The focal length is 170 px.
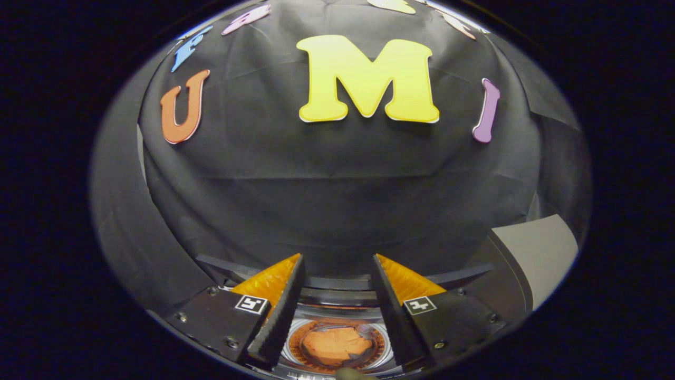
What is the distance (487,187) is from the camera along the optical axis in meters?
0.52

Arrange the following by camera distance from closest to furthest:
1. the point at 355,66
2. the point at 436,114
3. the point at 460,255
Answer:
the point at 355,66
the point at 436,114
the point at 460,255

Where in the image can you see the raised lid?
[537, 253]

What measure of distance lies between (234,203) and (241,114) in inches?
14.01

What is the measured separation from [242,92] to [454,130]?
2.067 ft

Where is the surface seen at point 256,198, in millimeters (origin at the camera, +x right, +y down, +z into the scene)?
(-283, 25, 512)

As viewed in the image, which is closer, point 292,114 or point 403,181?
point 292,114

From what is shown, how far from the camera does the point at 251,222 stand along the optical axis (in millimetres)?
572

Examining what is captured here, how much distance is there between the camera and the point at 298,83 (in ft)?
1.07

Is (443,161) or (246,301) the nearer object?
(246,301)

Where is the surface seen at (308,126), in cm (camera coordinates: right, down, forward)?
(-8.5, -19.0, 39.4)

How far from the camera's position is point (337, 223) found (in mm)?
574

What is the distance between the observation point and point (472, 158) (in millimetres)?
454

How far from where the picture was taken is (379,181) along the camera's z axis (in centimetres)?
48.8

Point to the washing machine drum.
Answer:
(295, 345)

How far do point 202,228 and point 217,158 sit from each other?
45.3cm

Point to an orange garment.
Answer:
[336,345]

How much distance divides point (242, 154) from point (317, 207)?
0.983 ft

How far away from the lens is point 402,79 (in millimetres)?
313

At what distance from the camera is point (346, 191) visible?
504mm
